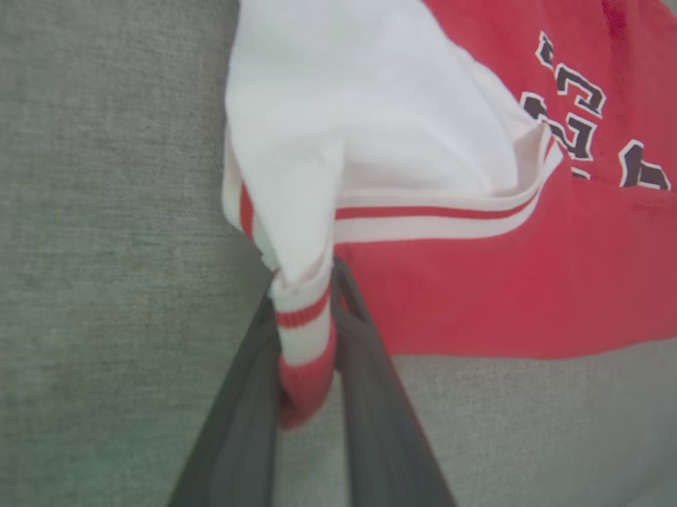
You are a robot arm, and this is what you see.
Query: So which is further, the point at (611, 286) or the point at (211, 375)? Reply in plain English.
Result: Of the point at (611, 286) and the point at (211, 375), the camera is farther from the point at (611, 286).
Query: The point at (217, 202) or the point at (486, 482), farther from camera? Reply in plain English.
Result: Ranking the point at (217, 202) and the point at (486, 482) by depth, the farther comes out as the point at (486, 482).
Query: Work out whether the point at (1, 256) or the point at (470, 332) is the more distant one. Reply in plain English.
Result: In this photo, of the point at (1, 256) and the point at (470, 332), the more distant one is the point at (470, 332).
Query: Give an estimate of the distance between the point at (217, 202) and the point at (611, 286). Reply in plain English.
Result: The estimated distance from the point at (611, 286) to the point at (217, 202) is 0.209 m.
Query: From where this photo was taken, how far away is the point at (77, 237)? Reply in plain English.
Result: The point at (77, 237) has a depth from the camera of 0.091 m.
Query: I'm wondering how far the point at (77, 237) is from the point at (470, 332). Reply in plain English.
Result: From the point at (470, 332) to the point at (77, 237) it is 0.144 m.
